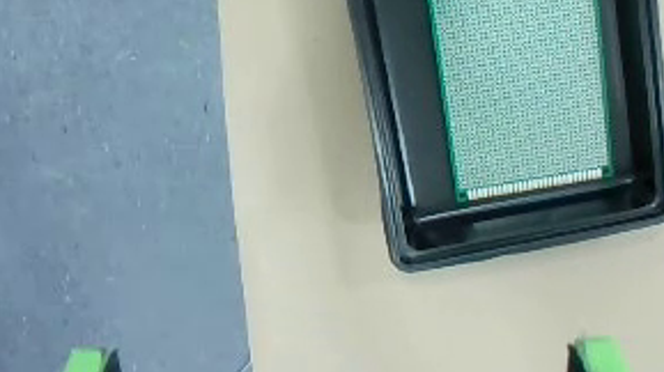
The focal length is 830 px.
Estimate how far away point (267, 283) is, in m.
0.42
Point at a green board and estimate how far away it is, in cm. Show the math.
Location: (515, 14)
Edge pixels: (439, 82), (603, 58)
Apparent span = √((603 - 439)² + (82 - 58)²) = 166 px
True span ≈ 8.0 cm
Distance from the camera = focal length · true span / apparent span = 830 · 8.0 / 166 = 40.0 cm
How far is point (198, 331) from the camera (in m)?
1.45
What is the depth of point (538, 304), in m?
0.42
